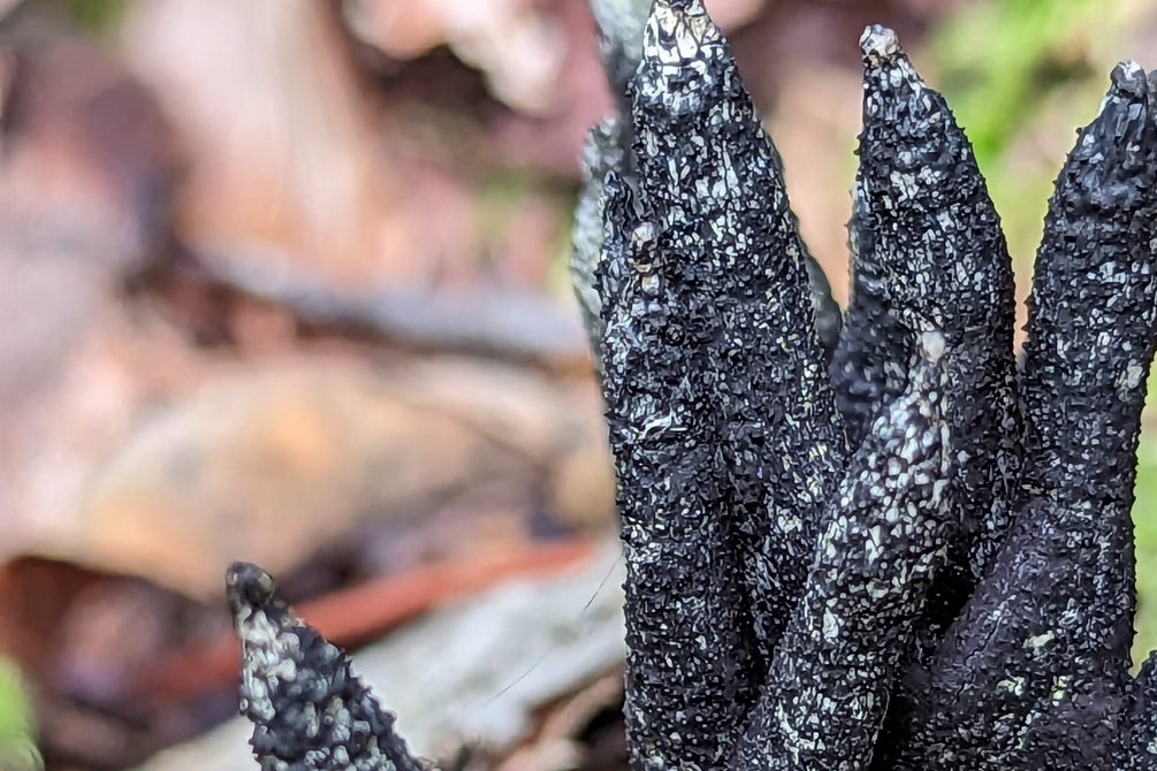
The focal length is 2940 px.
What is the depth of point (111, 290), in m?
0.17
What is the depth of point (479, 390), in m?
0.17
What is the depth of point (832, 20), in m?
0.18
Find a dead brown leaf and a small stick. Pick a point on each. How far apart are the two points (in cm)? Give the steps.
Dead brown leaf: at (312, 460), depth ≈ 16.6 cm
Small stick: at (411, 311), depth ≈ 17.8 cm
Difference across the image ≈ 1.0 cm
Depth difference = 17.8 − 16.6 = 1.2 cm
Straight-line distance = √(difference across the image² + depth difference²) = √(1.0² + 1.2²) = 1.6 cm
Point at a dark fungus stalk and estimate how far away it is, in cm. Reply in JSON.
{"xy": [873, 704], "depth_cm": 10.7}
